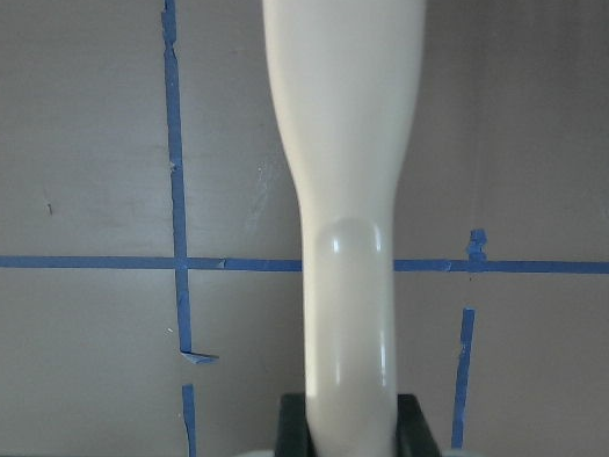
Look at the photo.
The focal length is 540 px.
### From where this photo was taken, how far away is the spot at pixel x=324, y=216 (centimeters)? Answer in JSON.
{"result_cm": 13.3}

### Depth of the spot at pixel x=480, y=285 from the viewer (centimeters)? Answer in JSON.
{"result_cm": 44.6}

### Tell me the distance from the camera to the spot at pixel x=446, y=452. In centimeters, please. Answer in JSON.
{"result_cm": 48.5}

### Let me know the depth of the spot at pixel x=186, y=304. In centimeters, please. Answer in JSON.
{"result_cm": 45.1}

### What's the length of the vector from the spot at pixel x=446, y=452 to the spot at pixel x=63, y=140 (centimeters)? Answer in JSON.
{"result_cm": 42.1}

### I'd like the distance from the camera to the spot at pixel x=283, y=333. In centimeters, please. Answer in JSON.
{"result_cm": 45.8}

